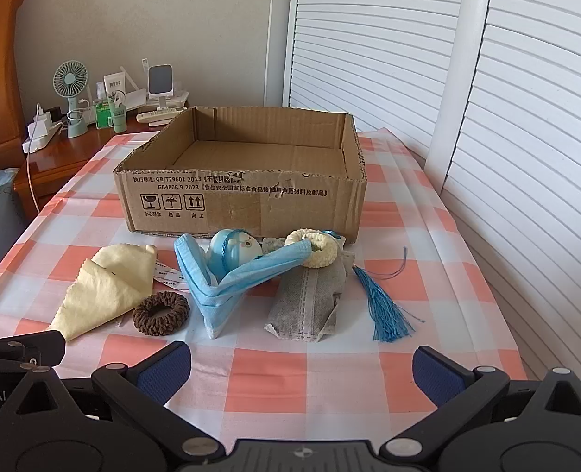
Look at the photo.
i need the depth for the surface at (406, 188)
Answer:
Approximately 0.461 m
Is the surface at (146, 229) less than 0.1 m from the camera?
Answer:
No
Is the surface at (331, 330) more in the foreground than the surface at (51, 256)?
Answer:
Yes
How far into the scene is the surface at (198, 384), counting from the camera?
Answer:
Approximately 0.223 m
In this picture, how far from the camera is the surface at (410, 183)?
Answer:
Approximately 0.479 m
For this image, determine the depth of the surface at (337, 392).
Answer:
Approximately 0.221 m
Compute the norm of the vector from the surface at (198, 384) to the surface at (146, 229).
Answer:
Approximately 0.197 m
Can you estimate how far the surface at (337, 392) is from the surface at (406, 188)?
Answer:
Approximately 0.324 m
